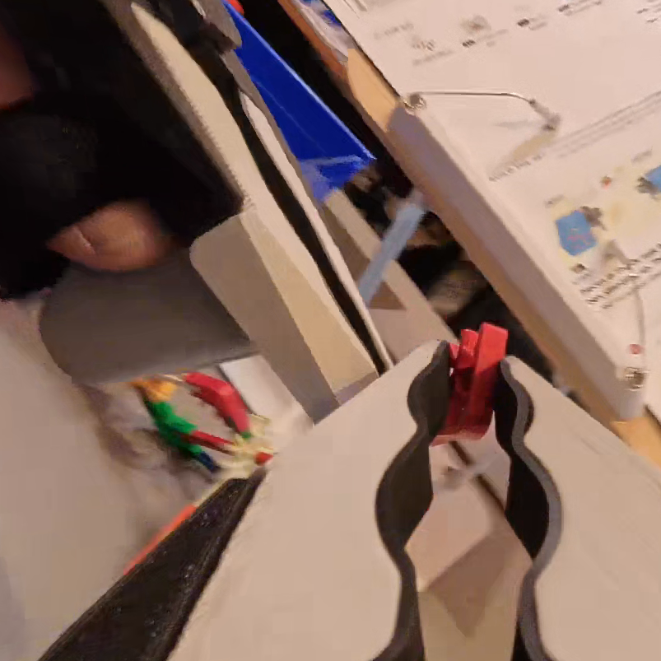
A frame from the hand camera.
Give me the depth of the red connector at [470, 384]. Use millimetres. Tell me briefly.
About 132 millimetres.
What is the depth value of pixel [360, 402] in millimetres? Answer in a sentence.
I'd estimate 114 millimetres.
Please report the distance between the lens and pixel [471, 656]. Use millimetres. Tell me briefly.
Looks like 356 millimetres.
Depth difference? pixel [107, 163] vs. pixel [537, 521]. Use millimetres. Tell me briefly.
About 42 millimetres.
Which object has the greater depth, pixel [123, 114] or pixel [289, 619]? Tell me briefly.
Pixel [123, 114], I'd say.
Compute the depth of pixel [207, 360] in camera coordinates. Use millimetres. Tell me briefly.
Roughly 151 millimetres.
So how far is the red connector at [470, 384] from pixel [107, 163] in millimetres? Tell me briefly.
approx 77 millimetres
Tell me the distance between pixel [537, 521] and pixel [207, 360]. Use millimetres. Tell me briefly.
Best guess: 83 millimetres.
